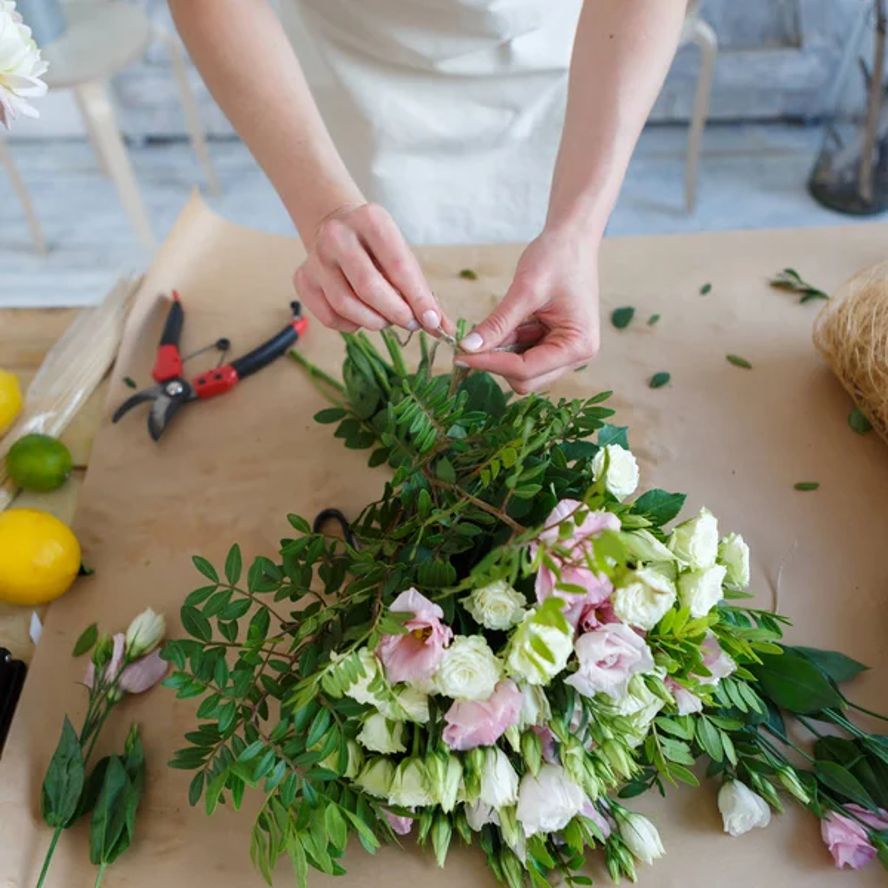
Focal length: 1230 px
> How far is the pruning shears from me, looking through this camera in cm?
109.1 centimeters
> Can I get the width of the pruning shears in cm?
10.1 centimeters
